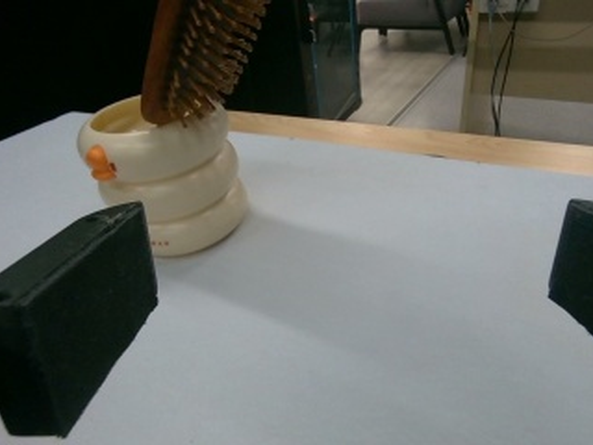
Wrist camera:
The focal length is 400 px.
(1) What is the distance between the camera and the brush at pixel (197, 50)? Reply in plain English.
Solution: Around 229 millimeters.
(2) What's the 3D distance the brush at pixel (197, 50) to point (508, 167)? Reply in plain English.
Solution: That's roughly 275 millimeters.
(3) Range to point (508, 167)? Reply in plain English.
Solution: 346 millimeters or so.
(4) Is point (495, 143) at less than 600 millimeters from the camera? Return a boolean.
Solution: true
